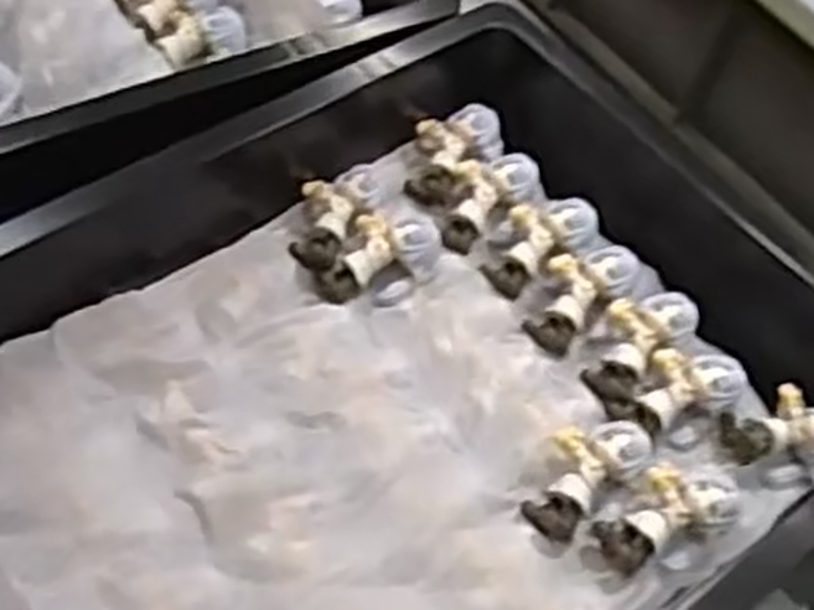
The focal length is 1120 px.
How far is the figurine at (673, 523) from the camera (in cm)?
48.5
